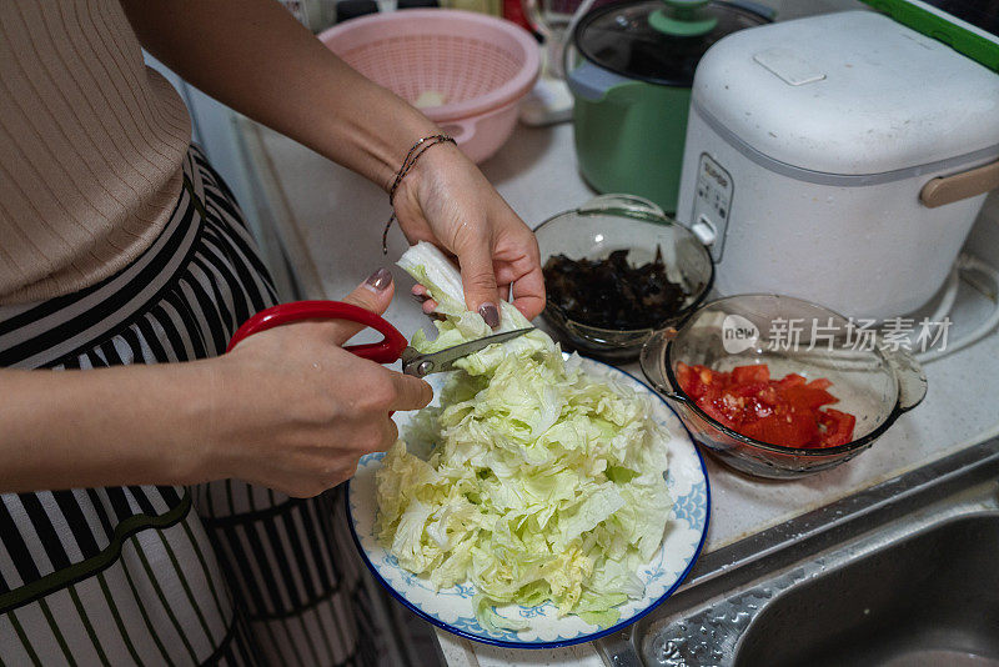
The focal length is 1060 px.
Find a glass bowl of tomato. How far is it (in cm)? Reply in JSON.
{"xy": [781, 384], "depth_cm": 82.0}
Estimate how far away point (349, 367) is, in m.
0.629
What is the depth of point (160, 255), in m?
0.717
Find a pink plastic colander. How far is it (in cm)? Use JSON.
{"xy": [447, 66], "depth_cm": 117.9}
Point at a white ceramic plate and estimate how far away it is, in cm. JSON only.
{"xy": [547, 616], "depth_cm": 69.0}
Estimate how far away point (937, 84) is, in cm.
77.5
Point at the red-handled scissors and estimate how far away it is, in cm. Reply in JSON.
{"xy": [378, 324], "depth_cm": 67.8}
